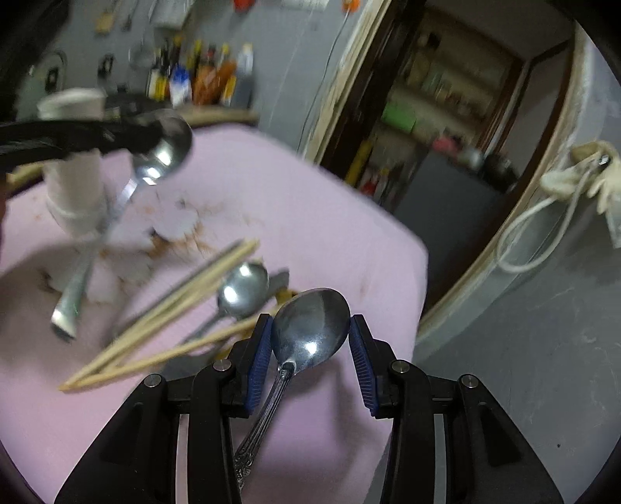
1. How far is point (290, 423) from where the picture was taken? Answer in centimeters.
Approx. 11.6 cm.
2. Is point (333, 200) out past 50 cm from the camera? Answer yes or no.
No.
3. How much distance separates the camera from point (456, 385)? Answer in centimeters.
Approx. 6.4 cm.
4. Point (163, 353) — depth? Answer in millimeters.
Approx. 119 mm.
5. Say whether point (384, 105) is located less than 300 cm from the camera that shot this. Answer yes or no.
Yes.
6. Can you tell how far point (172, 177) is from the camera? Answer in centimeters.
Approx. 26.1 cm.
